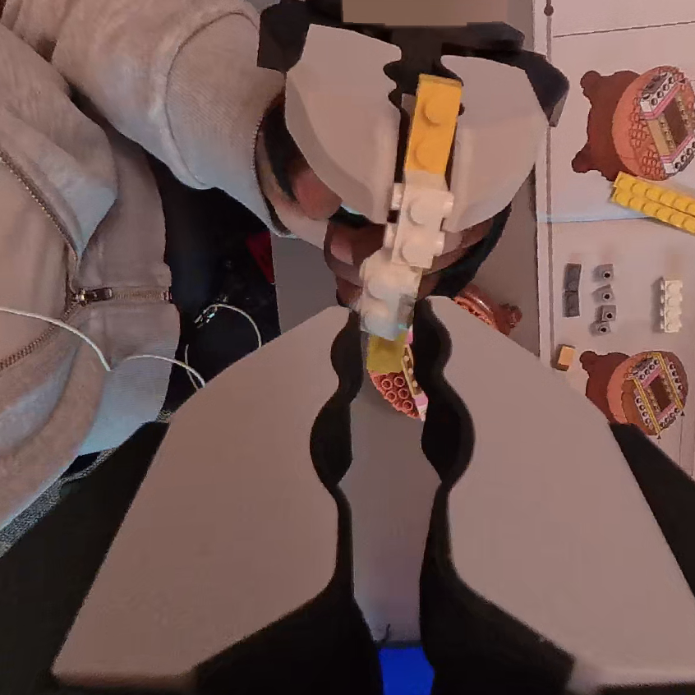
Order the white bricks at x=407, y=250 and point x=147, y=345 by distance to the camera: which is closest?

white bricks at x=407, y=250

Figure out whether point x=450, y=669 or point x=36, y=254 is nearer the camera.

point x=450, y=669

What's the depth to point x=310, y=135 in cm? Leave out the unit.

15.0

What's the distance from my viewpoint to point x=281, y=158 in cm? Leave out the unit.

19.2

Camera distance of point x=119, y=433 in cm? Leave out the unit.

54.4

